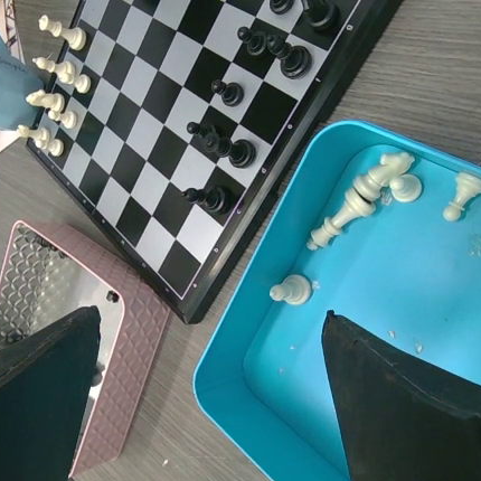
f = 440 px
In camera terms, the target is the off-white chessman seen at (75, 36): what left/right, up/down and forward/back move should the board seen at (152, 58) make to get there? 0.077 m to the left, 0.043 m up and 0.046 m forward
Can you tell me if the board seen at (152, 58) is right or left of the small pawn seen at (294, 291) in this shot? left
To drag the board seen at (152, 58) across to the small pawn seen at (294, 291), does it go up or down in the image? down
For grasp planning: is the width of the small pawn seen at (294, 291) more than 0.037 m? no
